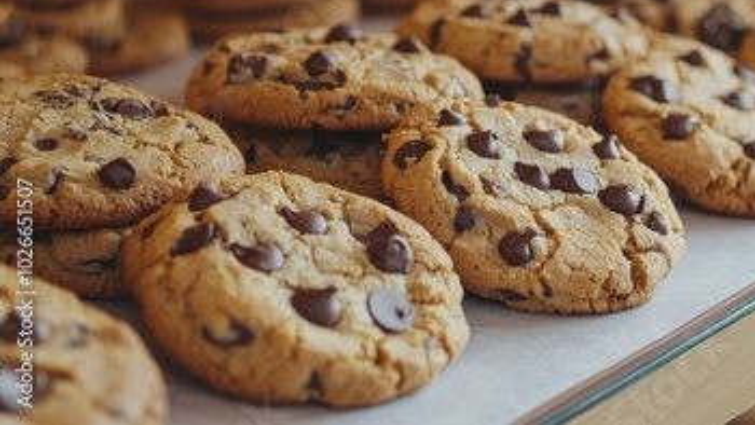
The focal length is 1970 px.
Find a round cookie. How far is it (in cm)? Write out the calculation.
Position in the image: (296, 290)
Edges: (124, 255), (464, 328)
Size in pixels = √((464 - 124)² + (328 - 255)²) = 348 px
True size ≈ 8.7 cm
Depth = focal length × true size / size in pixels = 1970 × 8.7 / 348 = 49.2 cm
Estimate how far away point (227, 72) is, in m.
0.589
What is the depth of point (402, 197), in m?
0.544
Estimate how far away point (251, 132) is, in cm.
59.8
